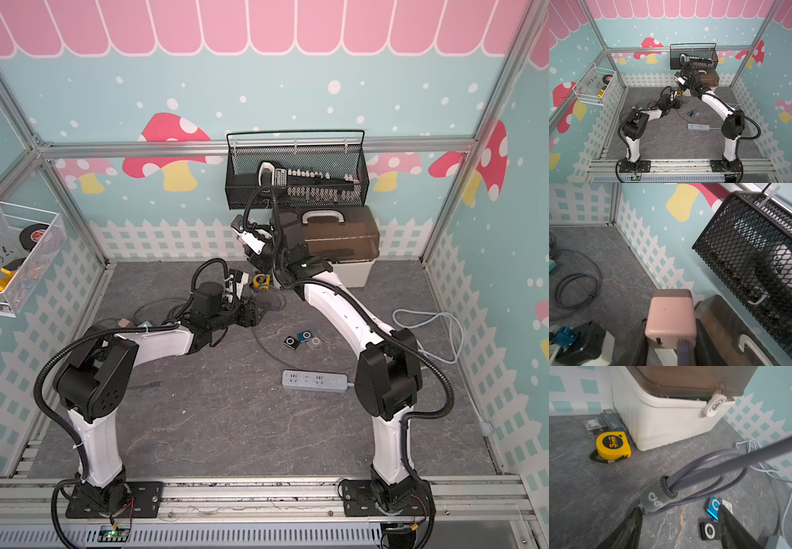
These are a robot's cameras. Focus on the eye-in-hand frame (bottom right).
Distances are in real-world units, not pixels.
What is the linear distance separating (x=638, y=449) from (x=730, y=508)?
0.258m

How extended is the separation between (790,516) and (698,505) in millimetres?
354

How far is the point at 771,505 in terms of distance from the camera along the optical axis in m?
0.309

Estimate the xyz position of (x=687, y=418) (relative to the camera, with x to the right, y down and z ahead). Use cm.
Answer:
(3.9, -8.1, 22.2)

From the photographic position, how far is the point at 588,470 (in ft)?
0.639

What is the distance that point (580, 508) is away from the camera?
165 mm

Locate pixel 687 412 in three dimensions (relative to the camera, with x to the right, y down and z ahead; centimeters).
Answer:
(3.5, -8.5, 20.1)

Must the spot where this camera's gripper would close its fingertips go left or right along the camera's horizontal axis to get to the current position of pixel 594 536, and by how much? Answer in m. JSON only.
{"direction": "left", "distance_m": 0.113}

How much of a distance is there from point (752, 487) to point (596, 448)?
45.5 centimetres

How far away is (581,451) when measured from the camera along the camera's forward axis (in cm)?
20.9

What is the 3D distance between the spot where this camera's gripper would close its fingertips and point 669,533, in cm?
11.5

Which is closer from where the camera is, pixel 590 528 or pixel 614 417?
pixel 590 528

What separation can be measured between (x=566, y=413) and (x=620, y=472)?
0.205 m

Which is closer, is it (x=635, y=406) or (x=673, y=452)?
(x=635, y=406)

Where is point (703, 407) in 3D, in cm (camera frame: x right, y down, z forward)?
(7.2, -10.2, 21.3)

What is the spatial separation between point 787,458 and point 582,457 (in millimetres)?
740

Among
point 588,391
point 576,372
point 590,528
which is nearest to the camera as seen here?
point 590,528

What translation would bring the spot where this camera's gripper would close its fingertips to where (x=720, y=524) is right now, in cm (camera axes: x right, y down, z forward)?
(3.6, 0.7, -0.8)

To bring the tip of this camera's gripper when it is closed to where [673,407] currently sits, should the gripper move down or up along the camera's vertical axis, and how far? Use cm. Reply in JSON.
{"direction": "up", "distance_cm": 12.7}

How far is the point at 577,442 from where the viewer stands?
0.215m

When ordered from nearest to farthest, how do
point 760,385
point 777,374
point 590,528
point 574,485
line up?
point 590,528 < point 574,485 < point 777,374 < point 760,385

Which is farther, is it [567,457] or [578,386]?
[578,386]

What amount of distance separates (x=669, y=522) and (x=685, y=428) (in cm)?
19.6

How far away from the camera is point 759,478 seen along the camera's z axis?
1.211 ft

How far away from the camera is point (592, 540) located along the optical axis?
0.151 m

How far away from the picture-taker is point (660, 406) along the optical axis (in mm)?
154

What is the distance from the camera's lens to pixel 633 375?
0.492 ft
